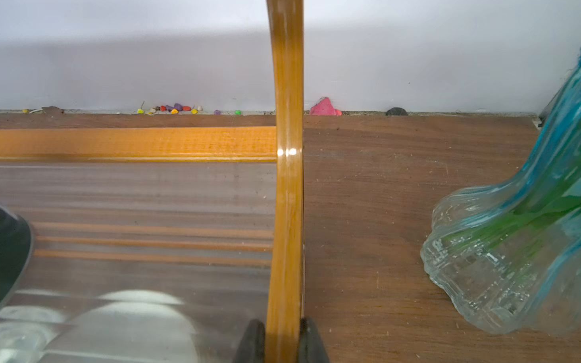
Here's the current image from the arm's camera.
- I'd like to know the distance between pixel [97, 152] and the blue-green vase at [535, 242]. Give it in millimeters.
- 285 millimetres
- I'd like to know the distance between pixel [284, 350] and pixel [480, 87]. Give it in millimeters.
- 426 millimetres
- I'd like to know the distance between pixel [155, 22] and pixel [354, 125]. Give it in millimeters.
- 296 millimetres
- I'd like to know the distance between pixel [366, 63] and pixel [509, 338]. Give it in millimeters.
- 309 millimetres
- depth of the blue-green vase at [535, 242]
Give it in millimeters.
- 181 millimetres
- is pixel [284, 350] closer than 60 millimetres to the camera
Write 1 for yes and 0 for no.
- 0
- So how far away from us is pixel [97, 152] in this picture (millimeters)?
- 161 millimetres
